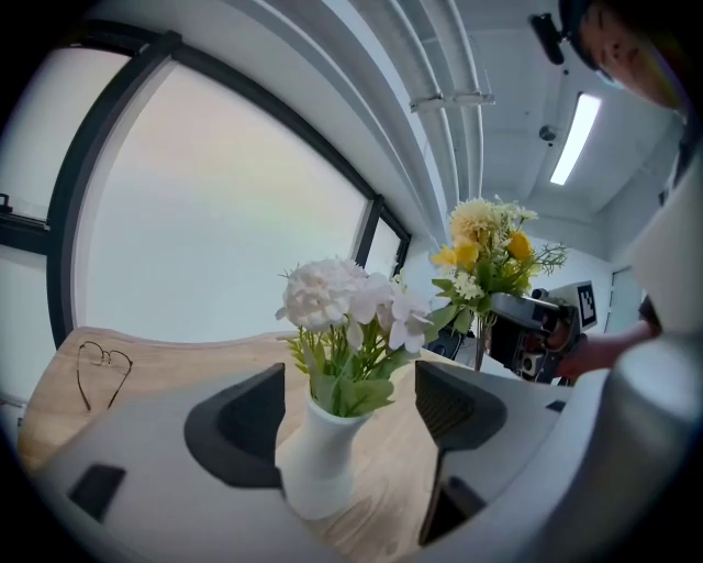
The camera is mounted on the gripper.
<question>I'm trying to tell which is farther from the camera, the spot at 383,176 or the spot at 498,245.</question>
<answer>spot at 383,176</answer>
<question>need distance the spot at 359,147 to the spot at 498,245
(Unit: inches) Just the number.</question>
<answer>39.2</answer>
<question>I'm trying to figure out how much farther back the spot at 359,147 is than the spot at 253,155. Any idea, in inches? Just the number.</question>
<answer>8.0</answer>
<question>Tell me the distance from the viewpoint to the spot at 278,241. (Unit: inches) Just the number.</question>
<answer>33.6</answer>
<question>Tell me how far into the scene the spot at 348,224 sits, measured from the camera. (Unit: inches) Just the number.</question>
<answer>49.0</answer>
